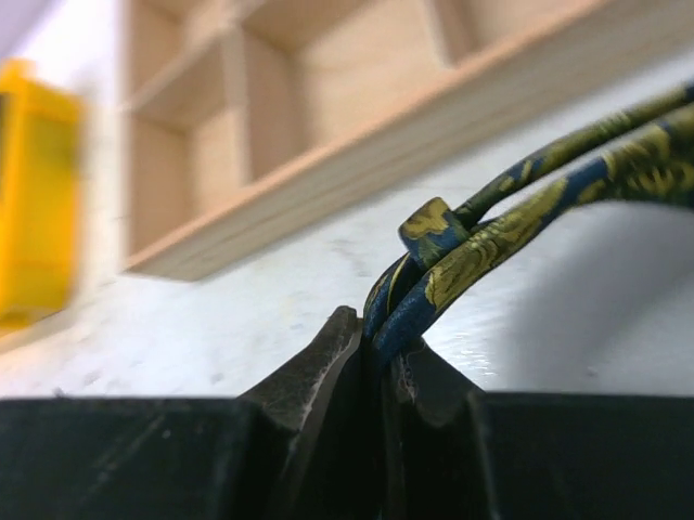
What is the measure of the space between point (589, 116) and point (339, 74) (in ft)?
0.470

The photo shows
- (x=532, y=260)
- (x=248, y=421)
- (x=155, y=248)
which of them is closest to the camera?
(x=248, y=421)

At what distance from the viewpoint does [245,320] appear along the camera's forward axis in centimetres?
28.8

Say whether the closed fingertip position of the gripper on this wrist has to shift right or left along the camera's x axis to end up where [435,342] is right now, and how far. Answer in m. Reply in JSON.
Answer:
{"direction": "right", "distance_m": 0.032}

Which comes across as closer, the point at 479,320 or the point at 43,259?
the point at 479,320

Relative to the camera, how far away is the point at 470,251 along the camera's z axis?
0.104 m

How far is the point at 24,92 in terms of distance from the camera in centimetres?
44.2

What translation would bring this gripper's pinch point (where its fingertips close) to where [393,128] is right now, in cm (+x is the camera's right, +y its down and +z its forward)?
(1.1, -7.1, 4.1)

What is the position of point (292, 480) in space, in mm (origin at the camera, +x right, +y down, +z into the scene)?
(-6, 24, 51)

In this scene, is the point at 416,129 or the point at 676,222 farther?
the point at 416,129

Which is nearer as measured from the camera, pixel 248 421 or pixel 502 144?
pixel 248 421

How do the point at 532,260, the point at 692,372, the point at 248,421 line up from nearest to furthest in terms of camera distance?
the point at 248,421, the point at 692,372, the point at 532,260

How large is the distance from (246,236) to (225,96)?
0.370 feet

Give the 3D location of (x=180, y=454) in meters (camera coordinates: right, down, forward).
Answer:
(-0.011, 0.013, 0.032)

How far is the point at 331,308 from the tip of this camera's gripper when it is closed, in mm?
101

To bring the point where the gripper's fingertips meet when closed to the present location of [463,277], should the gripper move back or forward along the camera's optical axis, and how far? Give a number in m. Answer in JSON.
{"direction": "back", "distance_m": 0.046}

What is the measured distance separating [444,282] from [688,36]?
0.474 feet

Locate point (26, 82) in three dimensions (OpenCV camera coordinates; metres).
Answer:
(-0.291, -0.162, 0.445)

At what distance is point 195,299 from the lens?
12.73 inches

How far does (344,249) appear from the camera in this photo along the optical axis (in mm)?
251

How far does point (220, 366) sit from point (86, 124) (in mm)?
333

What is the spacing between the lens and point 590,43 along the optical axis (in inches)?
6.21

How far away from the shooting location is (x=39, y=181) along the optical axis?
0.438 metres

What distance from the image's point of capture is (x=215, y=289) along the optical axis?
0.312 metres

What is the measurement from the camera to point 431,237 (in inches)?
4.29

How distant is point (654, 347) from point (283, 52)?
25.3 cm

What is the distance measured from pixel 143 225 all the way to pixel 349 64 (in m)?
0.163
